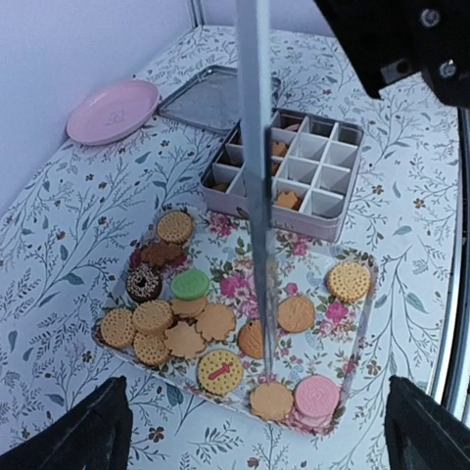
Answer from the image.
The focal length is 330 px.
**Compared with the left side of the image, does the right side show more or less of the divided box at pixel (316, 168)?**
more

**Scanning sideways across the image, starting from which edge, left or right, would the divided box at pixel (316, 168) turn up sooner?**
right

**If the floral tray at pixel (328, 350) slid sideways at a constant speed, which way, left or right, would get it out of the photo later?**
left

